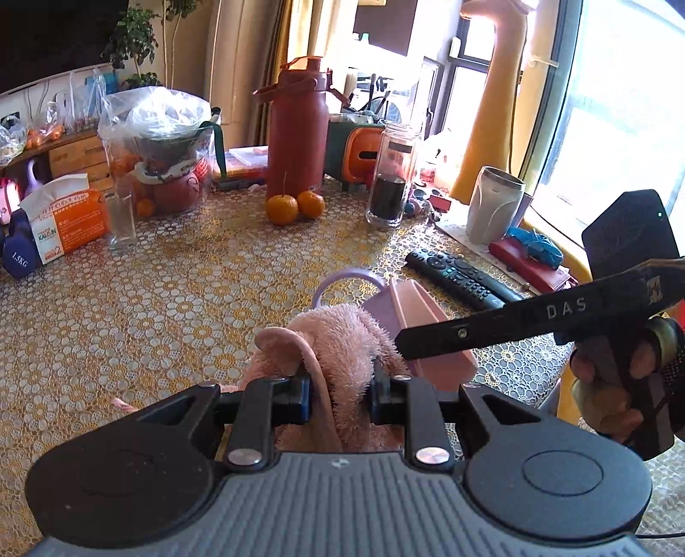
Suppose the gripper picks items starting from the bottom of the frame and working up. Which of the red flask or the remote does it pick second?
The red flask.
The remote sits toward which compass direction, east or west, if this photo was taken with the camera level and looking north?
East.
If objects are stored in an array ordered by image column, with index 0 at the left, which gets index 0: the red flask or the remote?
The red flask.
If the dark-filled jar had been mistakenly moved to exactly where the steel mug is, which way would it need to go back in the image, right or left?
Left.
With x increasing toward the image's left edge, which of the red flask or the steel mug has the larger x?
The red flask.
